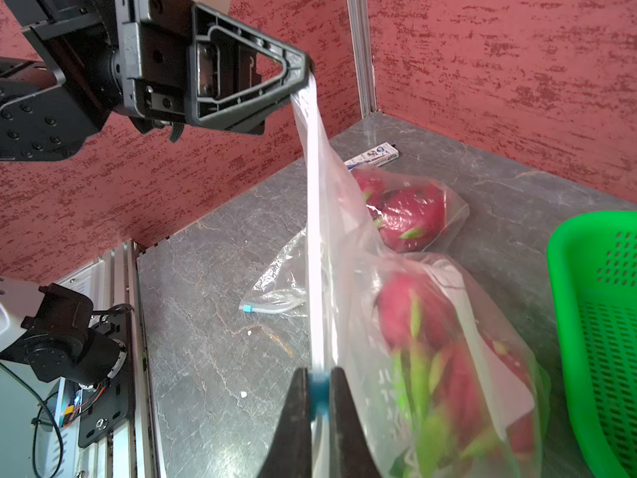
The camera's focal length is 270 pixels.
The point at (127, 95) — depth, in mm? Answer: 164 millimetres
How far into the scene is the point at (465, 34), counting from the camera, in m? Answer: 0.48 metres
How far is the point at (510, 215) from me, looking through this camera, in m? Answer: 0.43 metres
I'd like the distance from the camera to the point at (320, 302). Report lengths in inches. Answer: 4 inches
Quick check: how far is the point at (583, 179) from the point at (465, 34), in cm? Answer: 31 centimetres
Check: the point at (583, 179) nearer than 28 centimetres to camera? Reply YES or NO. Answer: NO
